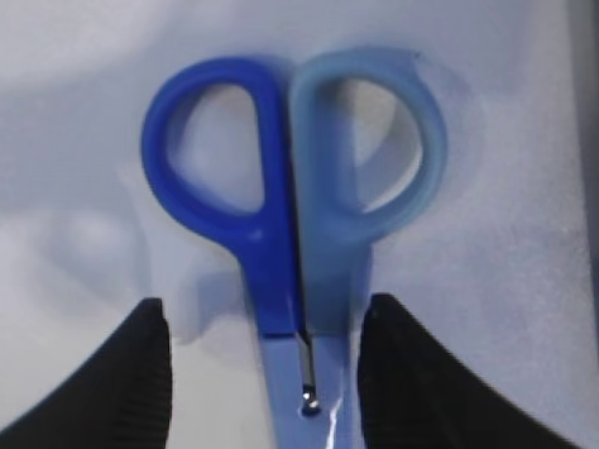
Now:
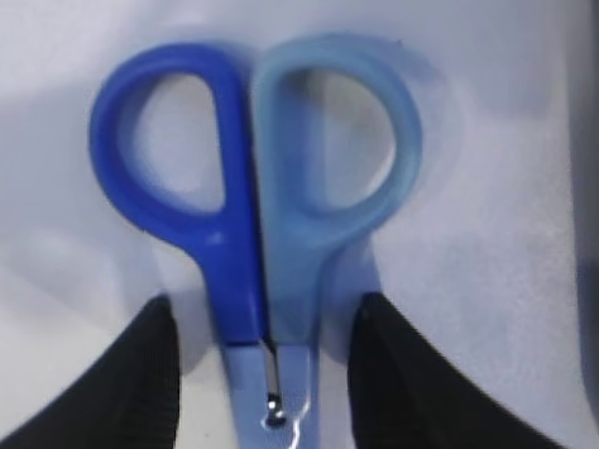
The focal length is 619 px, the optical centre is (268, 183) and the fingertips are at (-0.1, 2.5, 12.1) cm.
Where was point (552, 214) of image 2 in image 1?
[566, 211]
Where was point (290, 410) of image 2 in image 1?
[324, 400]
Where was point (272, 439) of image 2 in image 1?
[308, 428]
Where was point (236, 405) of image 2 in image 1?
[273, 395]
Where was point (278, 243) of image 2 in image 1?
[312, 241]
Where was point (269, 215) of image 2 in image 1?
[304, 215]
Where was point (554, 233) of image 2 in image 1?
[568, 230]
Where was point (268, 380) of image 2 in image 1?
[303, 371]
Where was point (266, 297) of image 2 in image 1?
[302, 292]
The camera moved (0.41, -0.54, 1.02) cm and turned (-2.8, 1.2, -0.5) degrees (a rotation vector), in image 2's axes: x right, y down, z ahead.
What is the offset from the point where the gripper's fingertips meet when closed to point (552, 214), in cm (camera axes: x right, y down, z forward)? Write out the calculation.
In image 1: (566, 211)
Lens distortion: small
Without the rotation = (566, 211) rotated by (2.8, -1.2, 0.5) degrees = (550, 183)
Disparity in y = 183 − 214 = -31 px
Pixels from centre = 183 − 183 = 0 px
Depth = (focal length × move down − pixels from centre × move ahead) ÷ disparity = (619 × (-0.54) − 0 × 1.02) ÷ (-31) = (-334.26 − 0) ÷ (-31) = -334.26 ÷ (-31) = 10.8 cm
Right of the camera = (x − centre x) × depth ÷ focal length = (552 − 268) × 10.8 ÷ 619 = 5.0 cm
Down from the camera = (y − centre y) × depth ÷ focal length = (214 − 183) × 10.8 ÷ 619 = 0.5 cm
From the fingertips = (right, down, depth) − fingertips = (5.0, 0.5, 10.8) − (-0.1, 2.5, 12.1) = (5.1, -2.0, -1.3) cm
Between the fingers? no
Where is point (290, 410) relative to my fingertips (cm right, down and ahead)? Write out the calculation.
In image 1: (324, 400)
Lens distortion: small
Without the rotation = (324, 400) rotated by (2.8, -1.2, 0.5) degrees = (308, 367)
Disparity in y = 367 − 410 = -43 px
Pixels from centre = 367 − 183 = 184 px
Depth = (focal length × move down − pixels from centre × move ahead) ÷ disparity = (619 × (-0.54) − 184 × 1.02) ÷ (-43) = (-334.26 − 187.68) ÷ (-43) = -521.94 ÷ (-43) = 12.1 cm
Right of the camera = (x − centre x) × depth ÷ focal length = (290 − 268) × 12.1 ÷ 619 = 0.4 cm
Down from the camera = (y − centre y) × depth ÷ focal length = (410 − 183) × 12.1 ÷ 619 = 4.4 cm
From the fingertips = (right, down, depth) − fingertips = (0.4, 4.4, 12.1) − (-0.1, 2.5, 12.1) = (0.5, 1.9, 0.0) cm
Between the fingers? maybe
